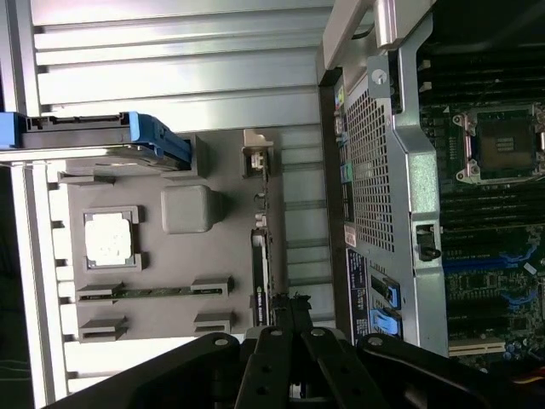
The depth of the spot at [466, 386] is 8.0 centimetres.
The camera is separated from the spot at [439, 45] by 31.3 centimetres.
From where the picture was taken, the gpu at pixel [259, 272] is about 27.0 centimetres away.
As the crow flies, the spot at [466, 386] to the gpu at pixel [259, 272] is 19.8 centimetres.
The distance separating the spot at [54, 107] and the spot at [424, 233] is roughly 36.6 centimetres.
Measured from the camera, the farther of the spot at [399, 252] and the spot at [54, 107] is the spot at [54, 107].
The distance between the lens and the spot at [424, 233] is 18.1 centimetres.
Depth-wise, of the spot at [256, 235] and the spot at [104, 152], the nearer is the spot at [104, 152].
